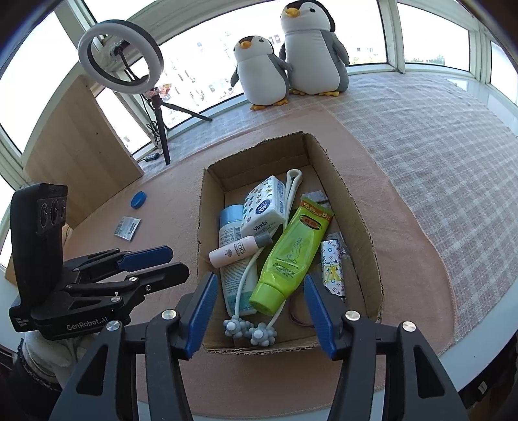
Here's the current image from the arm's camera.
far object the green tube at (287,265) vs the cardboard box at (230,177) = the cardboard box
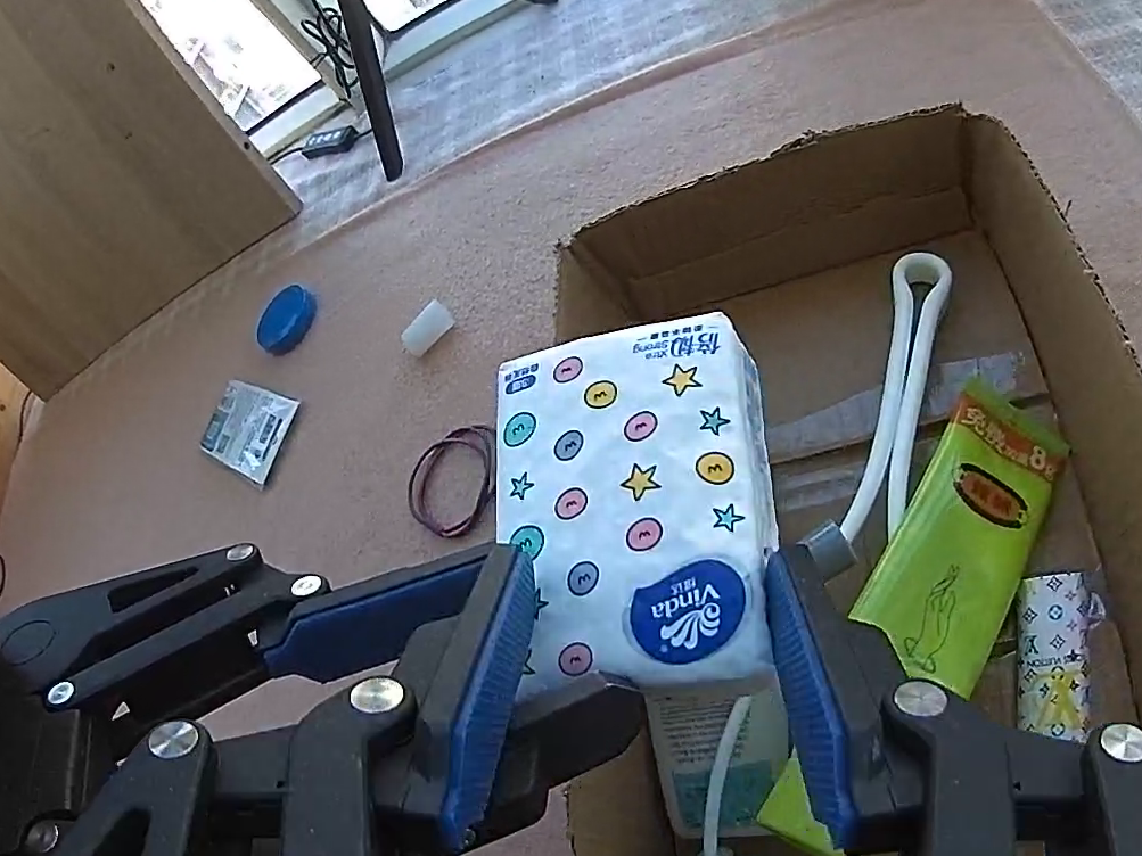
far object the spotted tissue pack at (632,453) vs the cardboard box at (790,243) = the cardboard box
